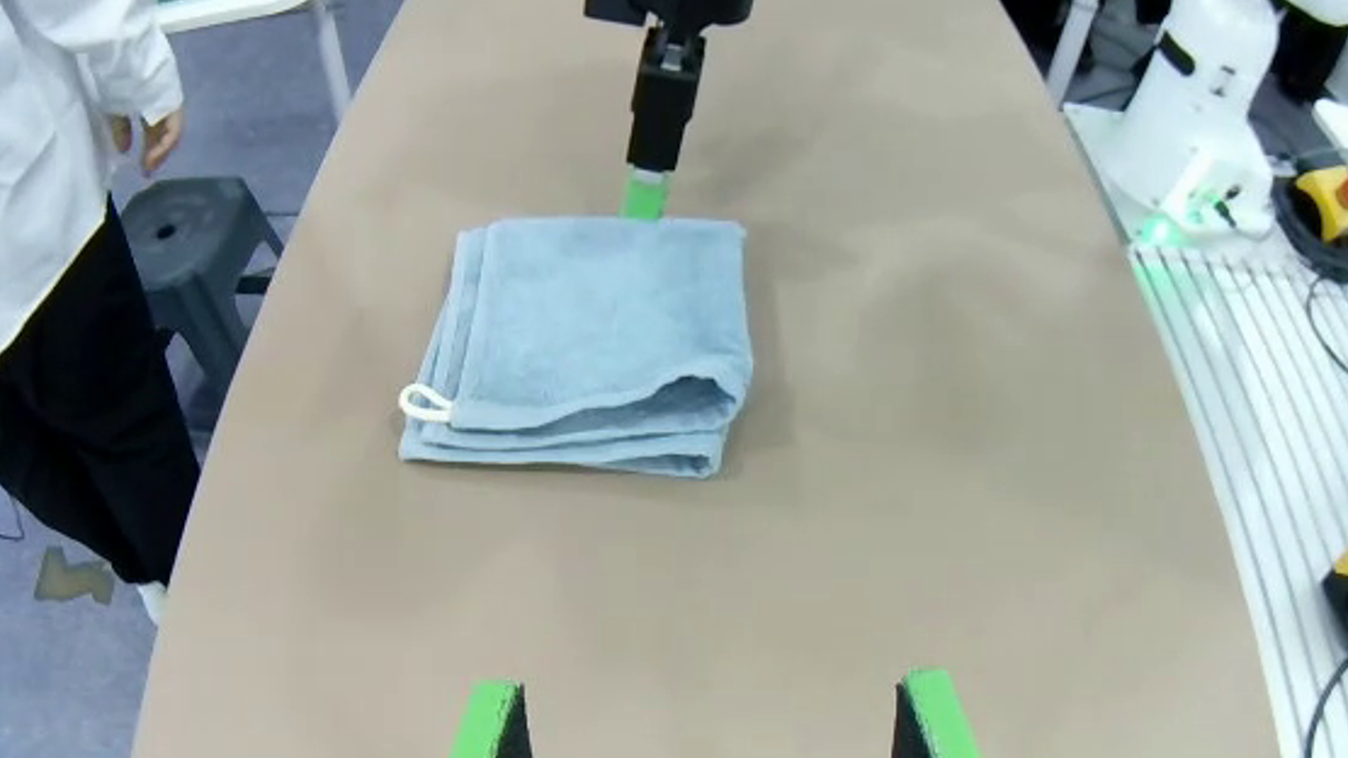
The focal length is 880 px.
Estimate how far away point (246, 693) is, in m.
0.382
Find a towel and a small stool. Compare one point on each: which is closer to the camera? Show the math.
Towel: at (593, 346), depth ≈ 50.5 cm
Small stool: at (193, 229), depth ≈ 121.9 cm
Compare the depths: 50.5 < 121.9
Closer: towel
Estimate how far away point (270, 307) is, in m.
0.515
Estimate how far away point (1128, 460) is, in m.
0.487
